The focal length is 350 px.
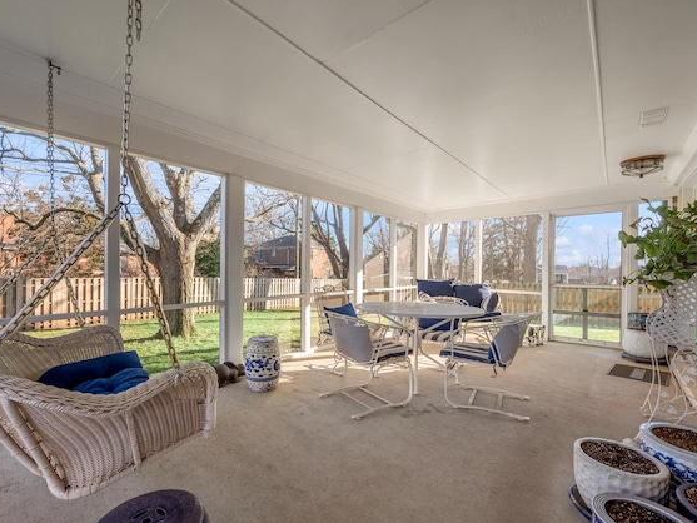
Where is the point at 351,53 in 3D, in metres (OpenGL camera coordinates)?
(0.01, 1.24, -2.08)

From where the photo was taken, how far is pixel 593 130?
10.8 feet

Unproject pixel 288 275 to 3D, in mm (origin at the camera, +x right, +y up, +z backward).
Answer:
(-786, -185, -4423)

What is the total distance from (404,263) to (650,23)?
16.8 feet

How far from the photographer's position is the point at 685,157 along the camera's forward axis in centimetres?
401

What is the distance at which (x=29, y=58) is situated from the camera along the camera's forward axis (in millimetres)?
2046

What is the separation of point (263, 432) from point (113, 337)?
1.20 metres

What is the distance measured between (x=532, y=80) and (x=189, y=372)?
270 cm

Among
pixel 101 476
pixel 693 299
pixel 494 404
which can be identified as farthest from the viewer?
pixel 494 404

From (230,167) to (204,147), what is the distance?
1.10 ft

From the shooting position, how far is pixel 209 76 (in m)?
2.29

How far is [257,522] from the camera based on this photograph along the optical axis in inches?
63.0

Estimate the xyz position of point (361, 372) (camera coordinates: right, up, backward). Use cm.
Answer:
(13, -126, -396)

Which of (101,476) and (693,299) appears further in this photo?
(693,299)

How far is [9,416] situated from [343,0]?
2.08 metres

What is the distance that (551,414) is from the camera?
2.93m

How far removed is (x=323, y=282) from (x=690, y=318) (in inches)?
142

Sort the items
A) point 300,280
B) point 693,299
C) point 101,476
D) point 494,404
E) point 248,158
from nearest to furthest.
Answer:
point 101,476
point 693,299
point 494,404
point 248,158
point 300,280

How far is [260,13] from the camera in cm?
173

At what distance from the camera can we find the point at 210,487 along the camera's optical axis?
6.00 feet

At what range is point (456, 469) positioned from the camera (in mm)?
2084

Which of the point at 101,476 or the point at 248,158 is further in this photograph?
the point at 248,158

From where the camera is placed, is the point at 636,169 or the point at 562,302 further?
the point at 562,302
